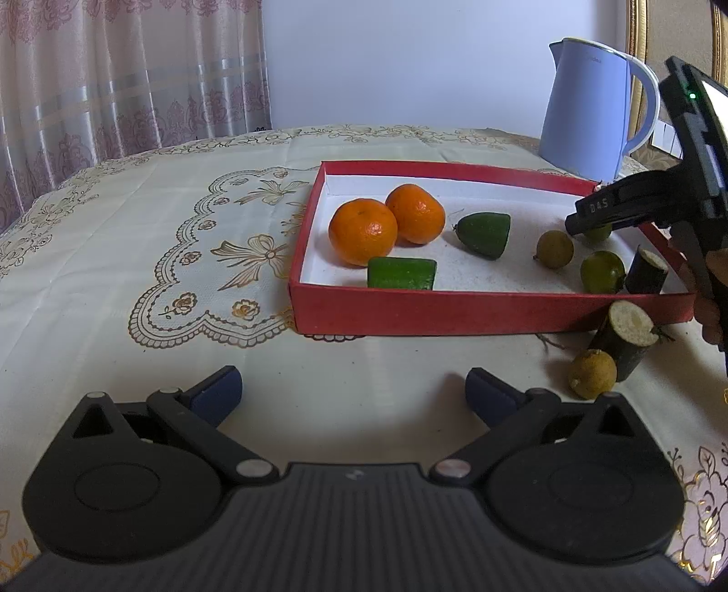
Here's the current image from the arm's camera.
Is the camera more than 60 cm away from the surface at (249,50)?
yes
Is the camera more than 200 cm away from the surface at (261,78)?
no
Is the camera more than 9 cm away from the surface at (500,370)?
yes
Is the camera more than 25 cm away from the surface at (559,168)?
yes
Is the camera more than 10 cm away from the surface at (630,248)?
yes
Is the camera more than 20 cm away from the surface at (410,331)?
no
